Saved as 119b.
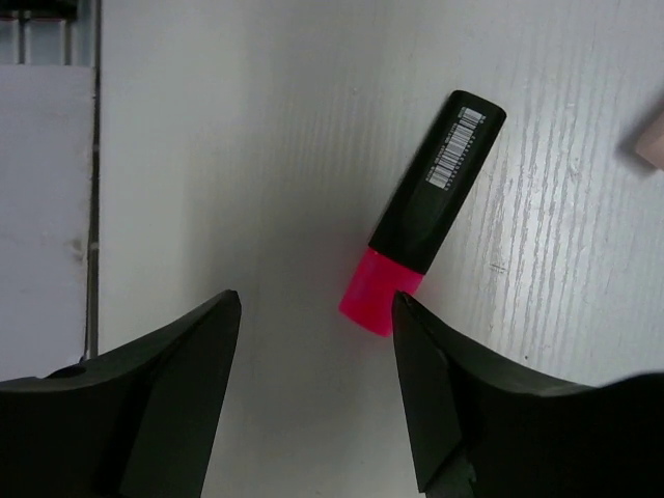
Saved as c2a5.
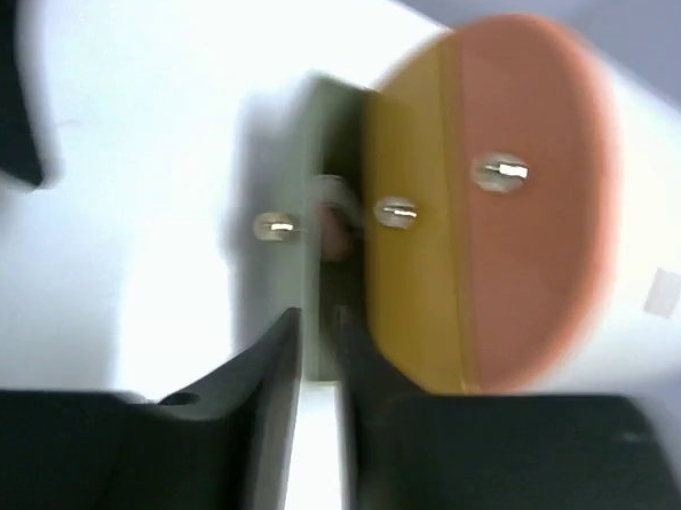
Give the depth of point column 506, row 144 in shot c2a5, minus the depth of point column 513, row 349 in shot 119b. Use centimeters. 4.0 cm
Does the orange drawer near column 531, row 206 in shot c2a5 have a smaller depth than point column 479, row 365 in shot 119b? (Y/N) N
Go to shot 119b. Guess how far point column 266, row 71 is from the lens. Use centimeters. approximately 18.5 cm
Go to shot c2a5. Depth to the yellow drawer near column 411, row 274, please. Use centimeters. approximately 26.3 cm
